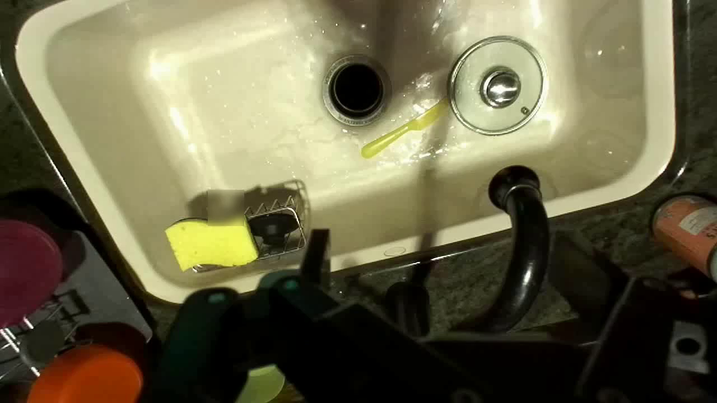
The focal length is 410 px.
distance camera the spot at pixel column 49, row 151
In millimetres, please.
496
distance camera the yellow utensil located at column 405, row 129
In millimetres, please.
688
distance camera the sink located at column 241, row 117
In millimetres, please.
689
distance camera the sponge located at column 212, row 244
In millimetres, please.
590
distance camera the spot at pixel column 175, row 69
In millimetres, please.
659
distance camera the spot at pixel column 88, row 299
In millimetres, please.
536
